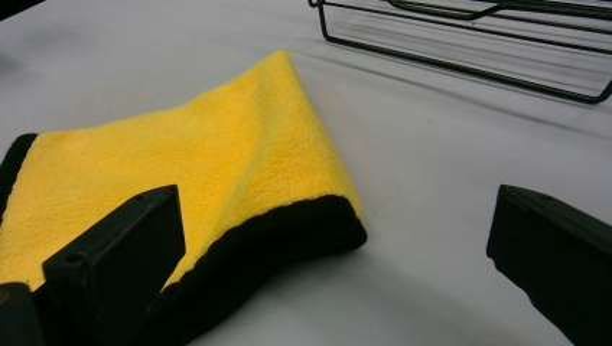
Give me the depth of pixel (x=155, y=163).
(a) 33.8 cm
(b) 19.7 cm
(b) 19.7 cm

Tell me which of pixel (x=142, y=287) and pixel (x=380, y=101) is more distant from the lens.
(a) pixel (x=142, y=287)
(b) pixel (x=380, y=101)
(b) pixel (x=380, y=101)

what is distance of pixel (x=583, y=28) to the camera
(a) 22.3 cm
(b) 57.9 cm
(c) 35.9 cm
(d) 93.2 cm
(a) 22.3 cm

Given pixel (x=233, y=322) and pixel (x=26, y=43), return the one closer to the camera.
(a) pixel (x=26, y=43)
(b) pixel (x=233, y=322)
(b) pixel (x=233, y=322)

